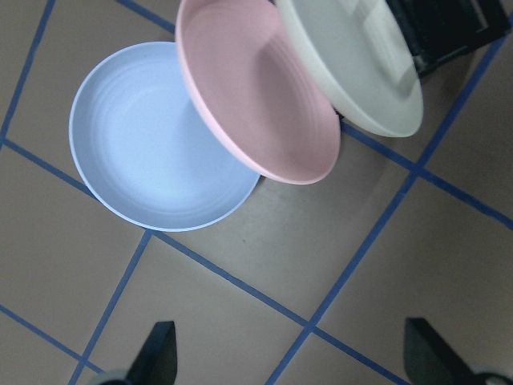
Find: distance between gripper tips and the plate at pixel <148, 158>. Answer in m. 0.321 m
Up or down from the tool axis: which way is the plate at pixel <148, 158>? up
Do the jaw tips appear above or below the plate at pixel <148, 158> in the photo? below
